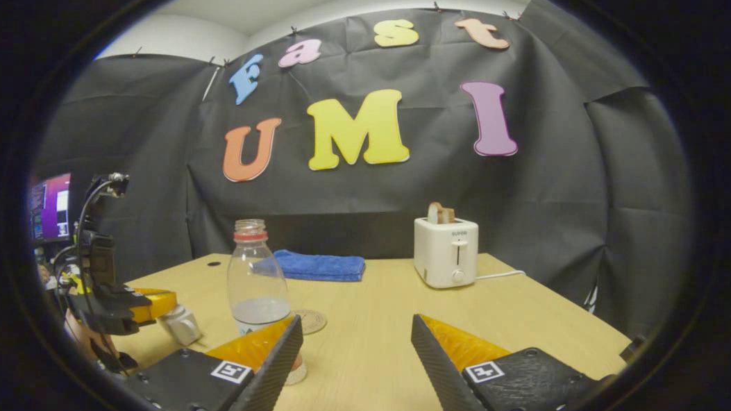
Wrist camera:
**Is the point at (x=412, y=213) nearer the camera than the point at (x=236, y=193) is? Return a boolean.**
true

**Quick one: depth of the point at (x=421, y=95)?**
632 mm

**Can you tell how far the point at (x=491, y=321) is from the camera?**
268 mm

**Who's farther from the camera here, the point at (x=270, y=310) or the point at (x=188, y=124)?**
the point at (x=188, y=124)

